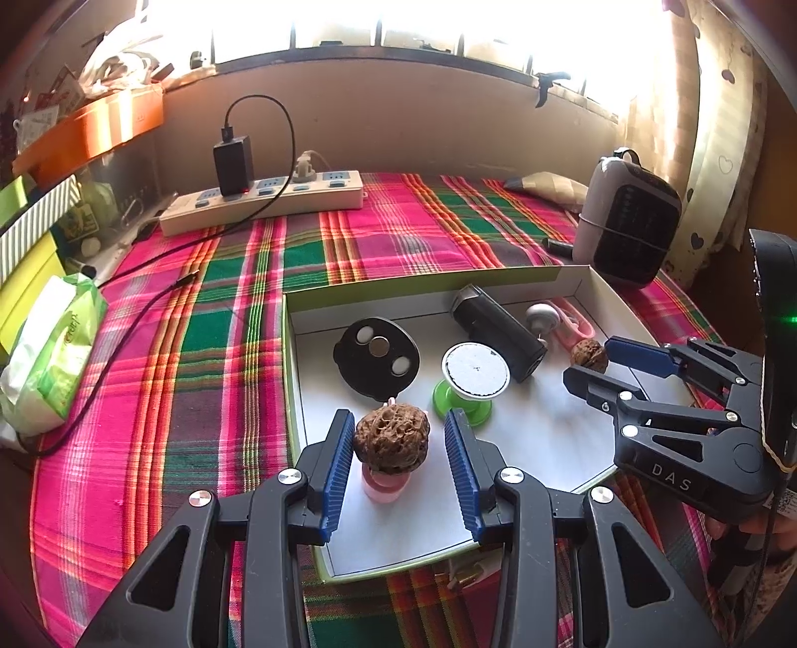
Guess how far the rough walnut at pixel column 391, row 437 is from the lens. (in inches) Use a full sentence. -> Relative to the camera, the rough walnut at pixel column 391, row 437 sits at a depth of 4.1 inches.
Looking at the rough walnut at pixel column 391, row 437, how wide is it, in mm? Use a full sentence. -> Measured across, the rough walnut at pixel column 391, row 437 comes to 27 millimeters.
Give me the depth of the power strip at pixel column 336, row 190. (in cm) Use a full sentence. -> Measured from the camera, the power strip at pixel column 336, row 190 is 30.4 centimeters away.
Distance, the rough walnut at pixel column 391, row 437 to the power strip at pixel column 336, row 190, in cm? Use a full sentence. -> Taking depth into account, the rough walnut at pixel column 391, row 437 and the power strip at pixel column 336, row 190 are 28.9 centimeters apart.
